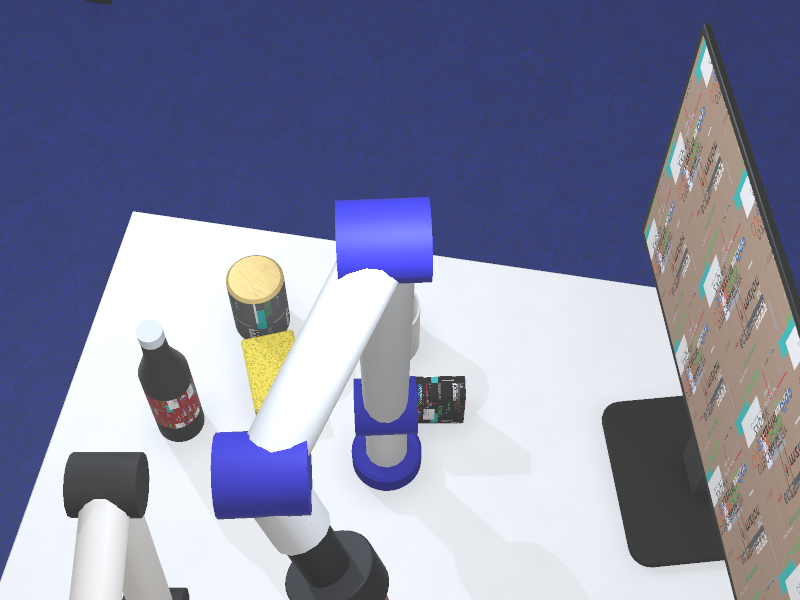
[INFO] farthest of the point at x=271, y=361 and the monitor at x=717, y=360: The point at x=271, y=361
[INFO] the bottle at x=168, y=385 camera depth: 4.6 feet
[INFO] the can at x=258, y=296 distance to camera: 5.0 feet
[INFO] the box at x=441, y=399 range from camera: 4.9 feet
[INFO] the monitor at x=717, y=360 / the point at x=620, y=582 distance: 1.0 feet
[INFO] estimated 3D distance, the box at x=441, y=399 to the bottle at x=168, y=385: 1.1 feet
